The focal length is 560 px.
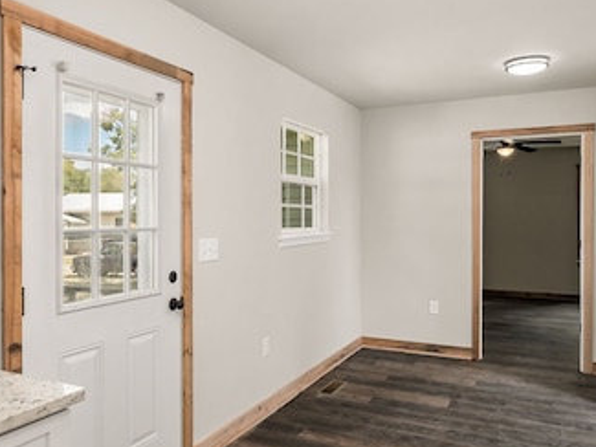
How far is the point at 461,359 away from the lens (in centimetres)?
503

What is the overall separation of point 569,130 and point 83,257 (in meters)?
4.05

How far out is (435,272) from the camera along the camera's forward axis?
206 inches

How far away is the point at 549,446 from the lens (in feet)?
10.5

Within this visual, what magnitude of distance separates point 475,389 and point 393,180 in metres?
2.05

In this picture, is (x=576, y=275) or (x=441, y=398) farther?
(x=576, y=275)

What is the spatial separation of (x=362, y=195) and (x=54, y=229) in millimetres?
3723

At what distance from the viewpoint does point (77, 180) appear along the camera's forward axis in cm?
223

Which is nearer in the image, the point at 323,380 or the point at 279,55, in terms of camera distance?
the point at 279,55

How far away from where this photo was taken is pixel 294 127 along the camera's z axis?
4142 mm

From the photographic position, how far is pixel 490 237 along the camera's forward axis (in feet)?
29.6

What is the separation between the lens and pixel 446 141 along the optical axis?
16.9 feet

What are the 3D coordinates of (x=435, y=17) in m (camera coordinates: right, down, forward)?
(0.73, -1.10, 3.00)

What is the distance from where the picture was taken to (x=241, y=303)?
3.39 m

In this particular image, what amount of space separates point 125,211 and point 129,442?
1.02 meters

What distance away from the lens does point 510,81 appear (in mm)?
4438

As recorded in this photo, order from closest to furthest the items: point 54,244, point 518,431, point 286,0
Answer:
point 54,244 → point 286,0 → point 518,431

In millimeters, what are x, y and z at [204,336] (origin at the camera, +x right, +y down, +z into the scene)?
(-509, 611, 3035)

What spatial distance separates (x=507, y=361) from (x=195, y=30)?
3.84 metres

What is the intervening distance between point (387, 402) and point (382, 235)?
74.7 inches

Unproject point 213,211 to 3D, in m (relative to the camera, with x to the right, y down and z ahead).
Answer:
(-0.47, -0.07, 3.10)

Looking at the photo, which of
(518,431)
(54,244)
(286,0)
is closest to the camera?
(54,244)
